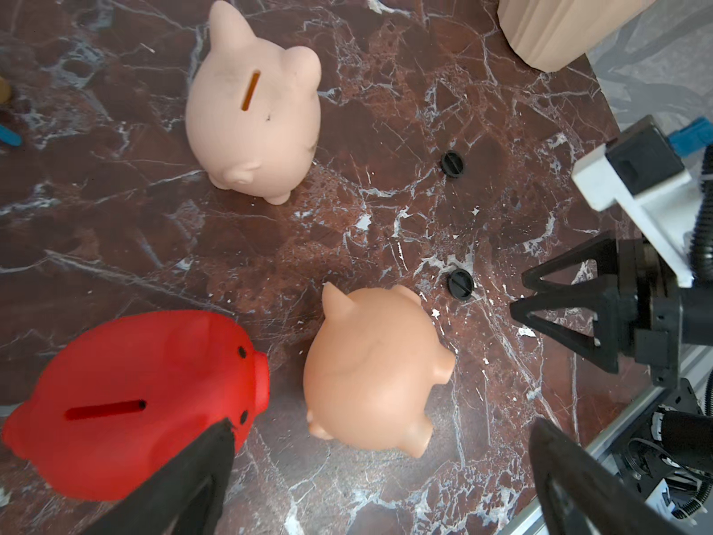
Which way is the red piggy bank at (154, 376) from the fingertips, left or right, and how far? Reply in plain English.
For the red piggy bank at (154, 376): 11.7 centimetres to the left.

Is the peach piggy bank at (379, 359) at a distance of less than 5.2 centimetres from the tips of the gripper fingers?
no

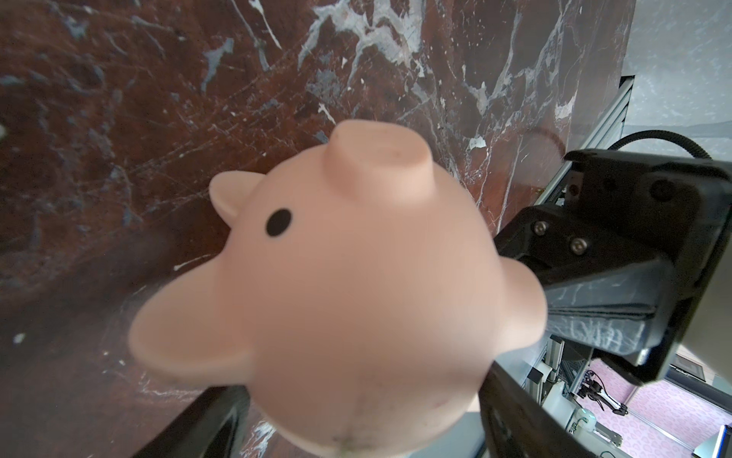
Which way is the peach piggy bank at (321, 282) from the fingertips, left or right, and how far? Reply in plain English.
For the peach piggy bank at (321, 282): 1.0 centimetres to the left.

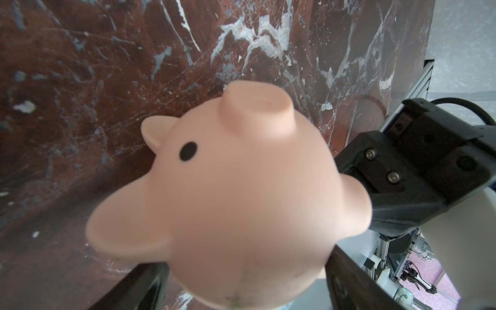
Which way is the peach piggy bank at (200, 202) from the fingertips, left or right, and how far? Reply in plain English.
For the peach piggy bank at (200, 202): 1.6 centimetres to the left.

